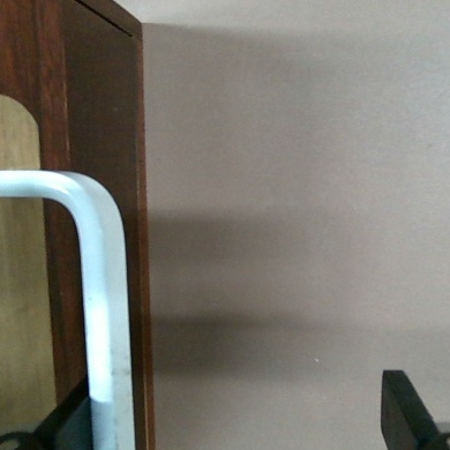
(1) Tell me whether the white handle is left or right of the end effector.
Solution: left
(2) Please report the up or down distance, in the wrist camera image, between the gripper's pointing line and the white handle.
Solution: 72 mm up
